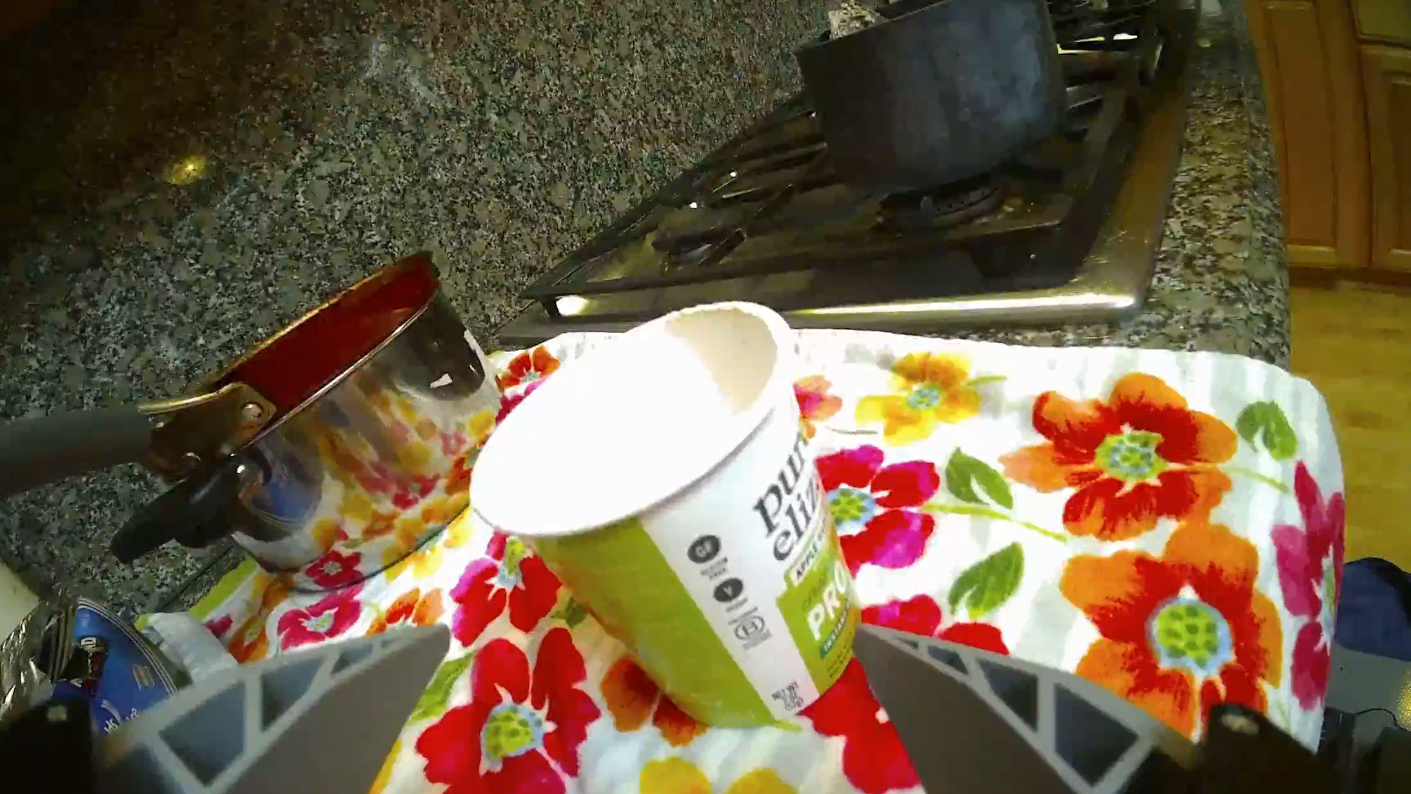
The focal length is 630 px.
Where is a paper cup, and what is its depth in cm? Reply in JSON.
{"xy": [732, 553], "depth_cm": 13.1}
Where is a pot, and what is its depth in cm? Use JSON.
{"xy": [938, 91], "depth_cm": 29.9}
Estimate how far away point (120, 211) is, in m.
0.424
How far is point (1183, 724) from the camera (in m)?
0.119
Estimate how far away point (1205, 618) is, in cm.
13.4
